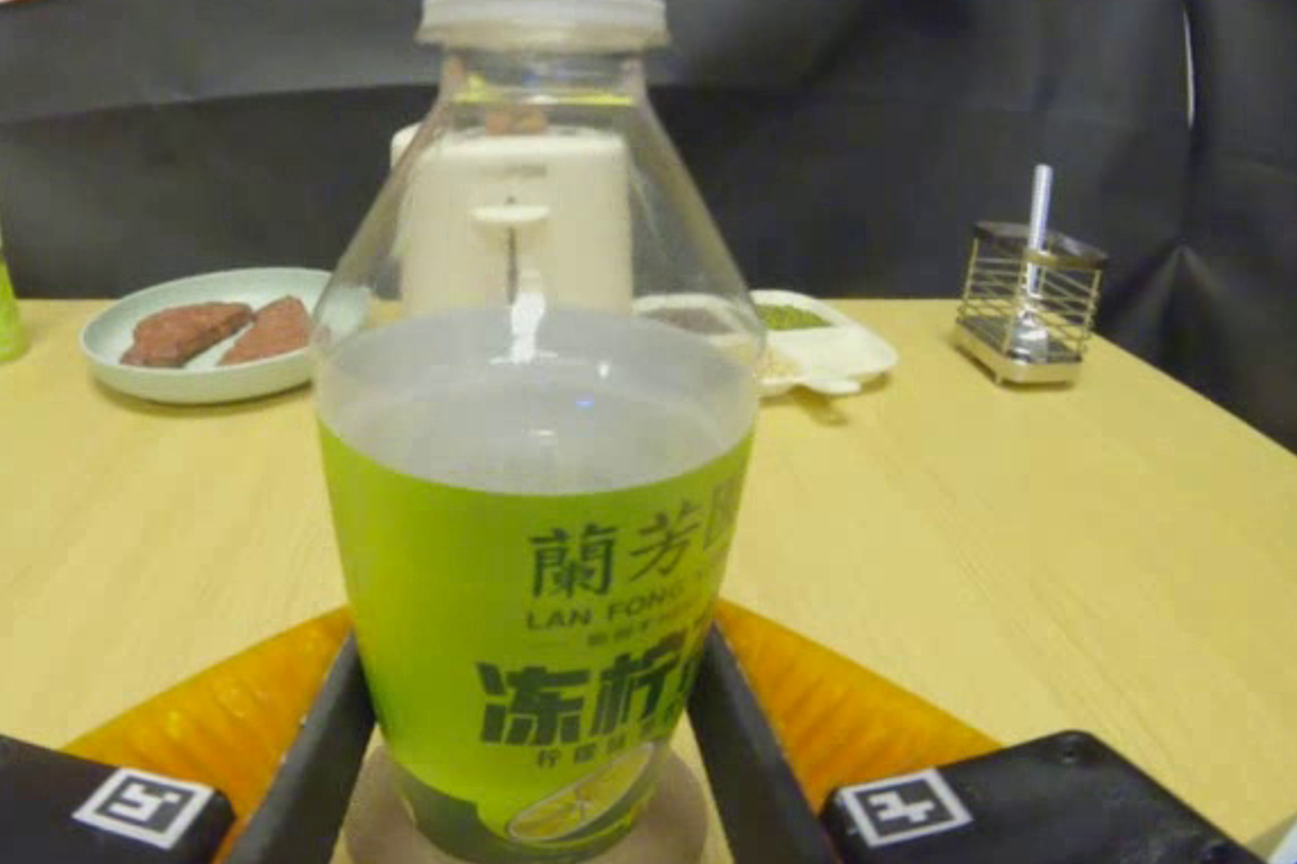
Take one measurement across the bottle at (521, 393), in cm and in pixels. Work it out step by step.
True span ~ 5.6 cm
Endpoints: (317, 371), (754, 418)
Span in pixels = sqrt((754 - 317)**2 + (418 - 371)**2) = 440 px
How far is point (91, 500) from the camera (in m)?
0.278
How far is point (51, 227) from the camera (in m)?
0.587
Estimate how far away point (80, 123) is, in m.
0.560
